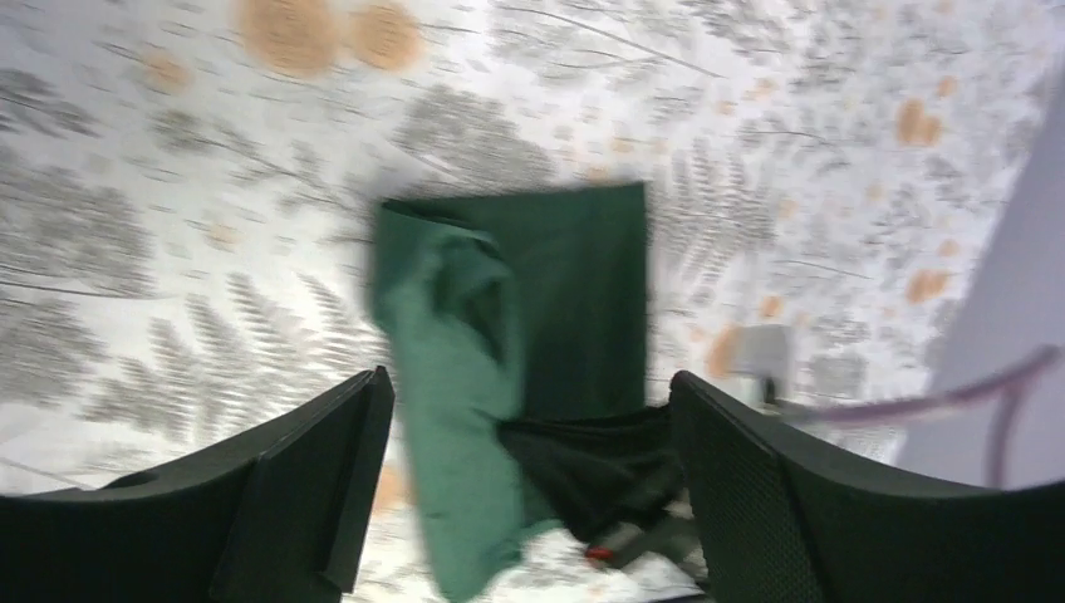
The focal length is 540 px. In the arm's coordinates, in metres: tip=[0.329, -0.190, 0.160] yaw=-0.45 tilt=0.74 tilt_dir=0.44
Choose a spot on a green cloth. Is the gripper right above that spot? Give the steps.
Green cloth: pixel (511, 270)
Going straight down, the gripper lands at: (381, 262)
Offset right in the image ≈ 0.073 m
Offset up in the image ≈ -0.014 m
Image right, in the arm's axes = (cos(yaw), sin(yaw)) = (cos(-0.45), sin(-0.45)) = (0.900, -0.435)
Image up, in the arm's axes = (-sin(yaw), cos(yaw)) = (0.435, 0.900)
Move = offset right * image right + offset up * image up = 0.073 * (0.900, -0.435) + (-0.014) * (0.435, 0.900) = (0.060, -0.044) m
Target = tip + move = (0.329, -0.190) + (0.060, -0.044) = (0.389, -0.234) m
Distance to move = sqrt(0.060^2 + (-0.044)^2) = 0.074 m
Lined up (within 0.02 m)? 0.074 >= 0.02, so no
